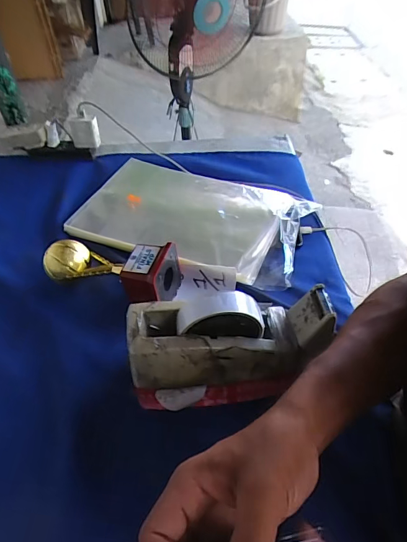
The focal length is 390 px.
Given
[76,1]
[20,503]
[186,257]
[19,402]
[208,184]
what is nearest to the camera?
[20,503]

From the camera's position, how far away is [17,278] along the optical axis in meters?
0.551

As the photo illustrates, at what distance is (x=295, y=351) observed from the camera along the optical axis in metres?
0.390

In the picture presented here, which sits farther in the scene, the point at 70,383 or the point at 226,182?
the point at 226,182

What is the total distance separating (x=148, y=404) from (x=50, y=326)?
16.6cm

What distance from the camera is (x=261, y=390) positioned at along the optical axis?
1.340 feet

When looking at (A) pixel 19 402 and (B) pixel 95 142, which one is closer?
(A) pixel 19 402

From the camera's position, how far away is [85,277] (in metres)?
0.516

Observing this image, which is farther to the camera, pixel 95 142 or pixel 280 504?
pixel 95 142

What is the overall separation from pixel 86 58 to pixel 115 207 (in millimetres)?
1948

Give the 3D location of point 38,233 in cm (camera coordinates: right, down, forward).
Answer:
(-26.1, -6.0, 62.7)

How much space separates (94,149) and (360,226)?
1.507m

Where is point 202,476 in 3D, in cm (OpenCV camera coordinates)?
(-0.1, 12.6, 24.1)

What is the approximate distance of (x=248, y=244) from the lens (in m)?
0.568

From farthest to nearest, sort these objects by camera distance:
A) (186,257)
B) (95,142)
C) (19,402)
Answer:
(95,142), (186,257), (19,402)

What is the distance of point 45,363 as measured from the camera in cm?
46.0

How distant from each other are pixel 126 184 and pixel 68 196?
0.362 ft

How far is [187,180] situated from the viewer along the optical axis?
67.1 centimetres

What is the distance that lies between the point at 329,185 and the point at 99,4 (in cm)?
163.2

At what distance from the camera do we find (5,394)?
1.450 ft

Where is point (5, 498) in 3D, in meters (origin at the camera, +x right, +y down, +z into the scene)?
(-0.188, 0.217, 0.376)

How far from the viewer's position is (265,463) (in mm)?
233

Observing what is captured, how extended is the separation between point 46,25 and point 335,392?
7.280 feet
